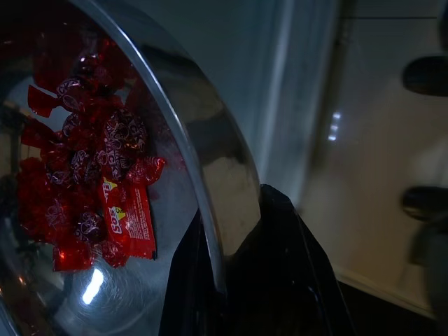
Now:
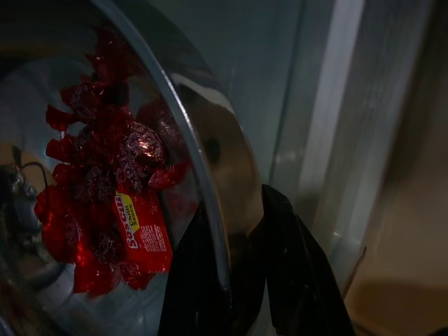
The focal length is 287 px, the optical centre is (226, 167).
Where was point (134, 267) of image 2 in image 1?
moved
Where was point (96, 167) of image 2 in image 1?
moved
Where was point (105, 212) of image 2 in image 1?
moved
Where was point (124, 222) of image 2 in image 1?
moved
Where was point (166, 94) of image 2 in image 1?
on the gripper
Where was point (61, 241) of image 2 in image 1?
moved
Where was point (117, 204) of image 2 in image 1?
moved
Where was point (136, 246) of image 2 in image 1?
moved
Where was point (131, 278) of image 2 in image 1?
moved
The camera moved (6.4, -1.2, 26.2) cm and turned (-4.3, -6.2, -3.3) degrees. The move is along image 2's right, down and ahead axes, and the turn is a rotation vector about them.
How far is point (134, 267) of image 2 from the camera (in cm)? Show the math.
In image 1: it moved, so can't triangulate
Depth ~ 15.1 cm
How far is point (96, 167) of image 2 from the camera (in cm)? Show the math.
In image 1: it moved, so can't triangulate
Depth ~ 14.4 cm
